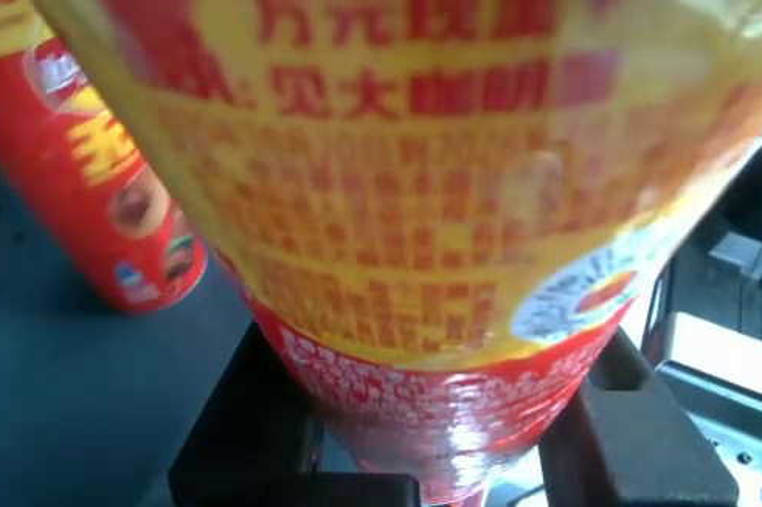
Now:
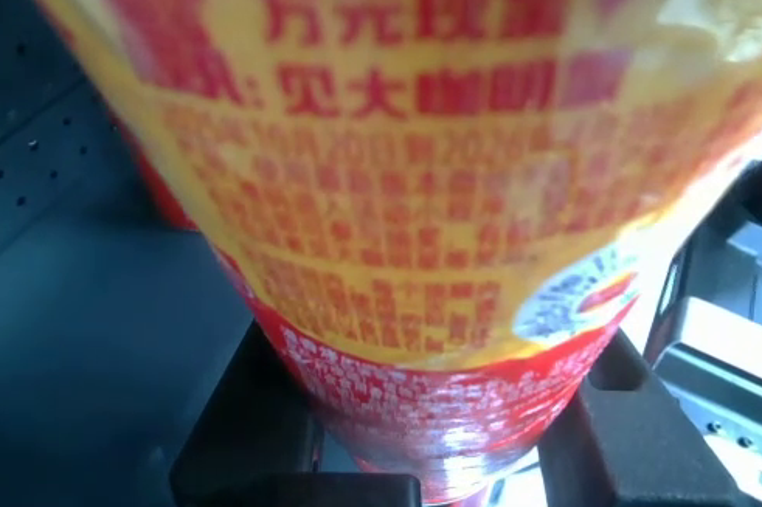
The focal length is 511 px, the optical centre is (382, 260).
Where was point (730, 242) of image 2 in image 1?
[712, 254]
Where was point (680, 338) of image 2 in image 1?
[670, 356]
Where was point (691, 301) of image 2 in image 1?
[678, 316]
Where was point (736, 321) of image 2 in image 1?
[725, 334]
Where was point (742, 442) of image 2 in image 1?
[741, 459]
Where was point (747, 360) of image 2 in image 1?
[738, 375]
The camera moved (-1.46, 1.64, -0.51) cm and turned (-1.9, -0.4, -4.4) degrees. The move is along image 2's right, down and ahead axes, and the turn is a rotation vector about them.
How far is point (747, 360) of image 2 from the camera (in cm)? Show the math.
Same point in image 1: (738, 375)
Lens distortion: small
Without the rotation = (738, 375) rotated by (1.9, 0.4, 4.4) degrees = (731, 385)
Disparity in y = 385 − 360 = 25 px
Pixels from centre = 385 − 260 = 125 px
Depth = (focal length × move down − pixels from centre × move ahead) / disparity = (511 × 1.64 − 125 × (-0.51)) / 25 = (838.04 − (-63.75)) / 25 = 901.79 / 25 = 36.1 cm
